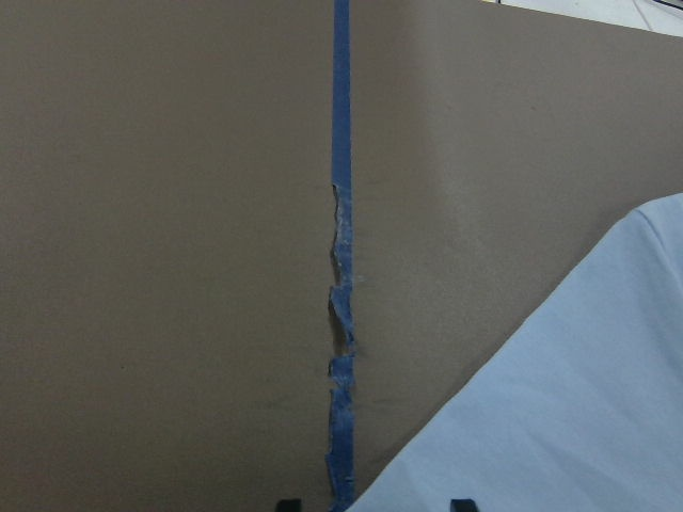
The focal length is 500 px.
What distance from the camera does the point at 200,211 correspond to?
0.735 ft

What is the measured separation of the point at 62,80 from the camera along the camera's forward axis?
0.254 meters

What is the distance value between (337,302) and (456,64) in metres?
0.195

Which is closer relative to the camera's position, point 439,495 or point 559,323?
point 439,495

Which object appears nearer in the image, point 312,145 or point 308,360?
point 308,360

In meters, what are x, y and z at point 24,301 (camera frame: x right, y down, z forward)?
(-0.121, 0.016, 0.188)

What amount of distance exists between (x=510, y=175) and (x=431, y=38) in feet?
0.396

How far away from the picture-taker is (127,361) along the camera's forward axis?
18.2cm

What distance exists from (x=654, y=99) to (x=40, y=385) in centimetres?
38.8

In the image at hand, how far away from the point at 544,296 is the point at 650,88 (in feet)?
0.699

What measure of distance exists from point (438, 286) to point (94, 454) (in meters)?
0.148

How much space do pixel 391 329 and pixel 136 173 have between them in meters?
0.137

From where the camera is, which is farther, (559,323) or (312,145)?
(312,145)

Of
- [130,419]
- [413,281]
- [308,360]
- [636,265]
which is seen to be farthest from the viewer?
[636,265]

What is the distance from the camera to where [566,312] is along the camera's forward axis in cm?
22.7

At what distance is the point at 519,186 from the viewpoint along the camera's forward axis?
10.53 inches

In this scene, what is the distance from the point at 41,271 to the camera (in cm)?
19.6

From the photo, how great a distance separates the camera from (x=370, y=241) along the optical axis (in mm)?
231

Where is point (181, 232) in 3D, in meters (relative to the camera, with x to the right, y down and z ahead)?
(-0.070, -0.012, 0.217)

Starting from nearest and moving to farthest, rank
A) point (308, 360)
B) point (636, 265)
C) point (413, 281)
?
point (308, 360) → point (413, 281) → point (636, 265)

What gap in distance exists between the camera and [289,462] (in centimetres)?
17.3

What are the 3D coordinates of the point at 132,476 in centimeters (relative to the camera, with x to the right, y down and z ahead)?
(-6.9, 7.1, 16.2)

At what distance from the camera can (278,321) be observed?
0.659 ft
